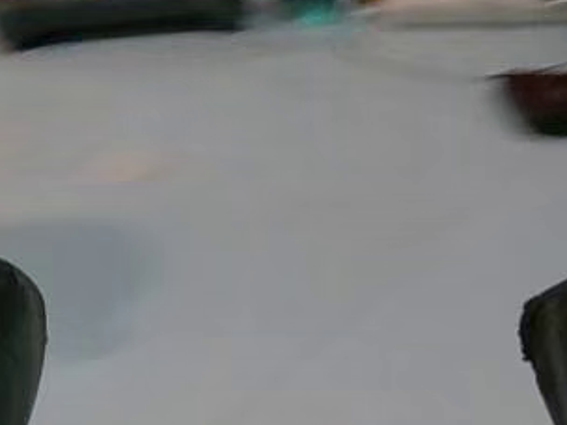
Prompt: What depth would a depth sensor at the camera report for the spot at (x=193, y=308), in centimeters? Just the number.
Response: 26

Prompt: Need to know how much deeper the spot at (x=321, y=286) is than the spot at (x=247, y=371). Use centimeters. Just the number.
Response: 4

Prompt: camera to the spot at (x=295, y=343) distance pls
Use centimeters. Just the number.
Response: 25

Prompt: depth of the spot at (x=28, y=306)
Use centimeters. Just the number.
Response: 9

Prompt: Estimate the camera's range to the spot at (x=375, y=269). Use centimeters. Just the number.
Response: 29

Prompt: In this picture, how far from the camera is the spot at (x=325, y=224), in centimeters? Just the number.
Response: 32

Prompt: Calculate the distance from the spot at (x=321, y=286) to the spot at (x=295, y=343). Use centimeters. Just the number.
Response: 4

